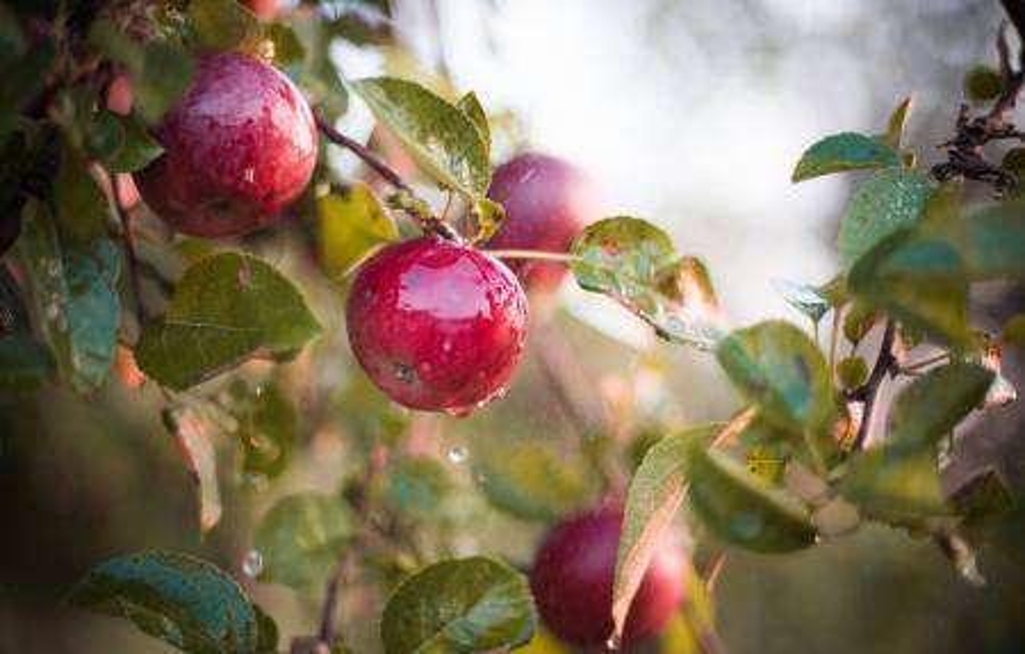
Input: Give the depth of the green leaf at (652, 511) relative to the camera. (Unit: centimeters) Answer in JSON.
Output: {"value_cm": 57.9}
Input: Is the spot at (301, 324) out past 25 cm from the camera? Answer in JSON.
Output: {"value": true}
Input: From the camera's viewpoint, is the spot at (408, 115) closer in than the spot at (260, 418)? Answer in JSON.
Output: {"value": true}
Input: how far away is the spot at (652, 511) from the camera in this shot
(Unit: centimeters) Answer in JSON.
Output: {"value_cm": 57.9}
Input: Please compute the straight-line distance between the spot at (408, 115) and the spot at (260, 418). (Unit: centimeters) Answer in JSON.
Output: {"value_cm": 23.4}
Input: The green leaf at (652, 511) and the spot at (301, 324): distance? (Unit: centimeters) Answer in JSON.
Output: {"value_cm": 13.8}
